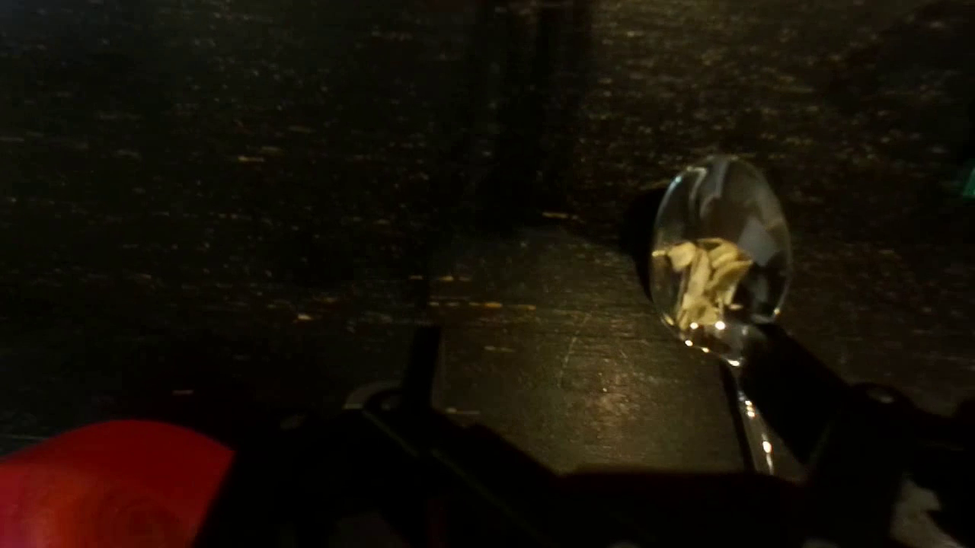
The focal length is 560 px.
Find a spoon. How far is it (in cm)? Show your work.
Location: (719, 248)
Endpoints: (656, 306), (775, 316)
Size in the image = √((775 − 656)² + (316 − 306)²) = 119 px
Physical size ≈ 3.5 cm
Distance = focal length × physical size ÷ size in the image = 560 × 3.5 ÷ 119 = 16.5 cm
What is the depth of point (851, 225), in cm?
17.7
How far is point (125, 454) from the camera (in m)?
0.17
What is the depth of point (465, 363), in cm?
19.1
